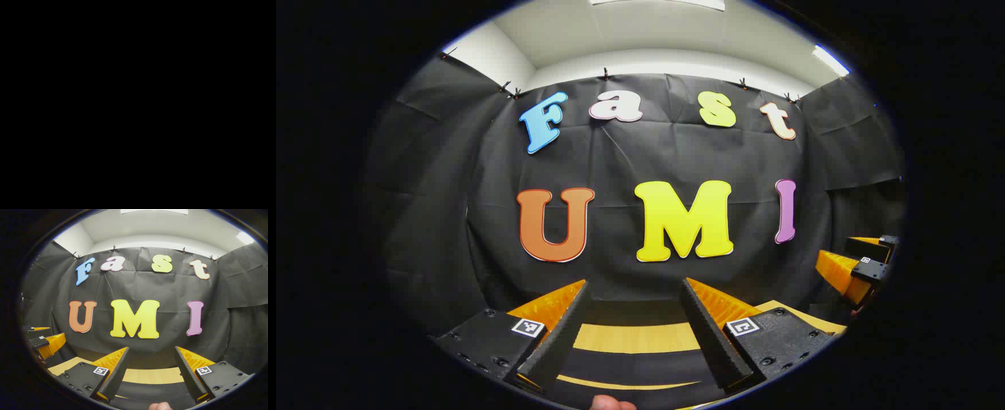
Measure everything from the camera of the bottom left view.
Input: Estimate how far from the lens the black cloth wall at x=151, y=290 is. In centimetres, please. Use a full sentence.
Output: From where the picture was taken, the black cloth wall at x=151, y=290 is about 72 centimetres away.
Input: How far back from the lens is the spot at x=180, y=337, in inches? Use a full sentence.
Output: The spot at x=180, y=337 is at a depth of 24 inches.
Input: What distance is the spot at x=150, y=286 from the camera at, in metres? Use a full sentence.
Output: The spot at x=150, y=286 appears at a camera distance of 0.73 metres.
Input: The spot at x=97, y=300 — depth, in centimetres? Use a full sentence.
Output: The z-distance from the camera to the spot at x=97, y=300 is 74 centimetres.
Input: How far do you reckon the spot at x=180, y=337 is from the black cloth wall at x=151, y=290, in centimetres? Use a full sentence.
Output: In the real scene, the spot at x=180, y=337 and the black cloth wall at x=151, y=290 are separated by 49 centimetres, point to point.
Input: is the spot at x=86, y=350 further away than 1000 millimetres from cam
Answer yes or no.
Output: no
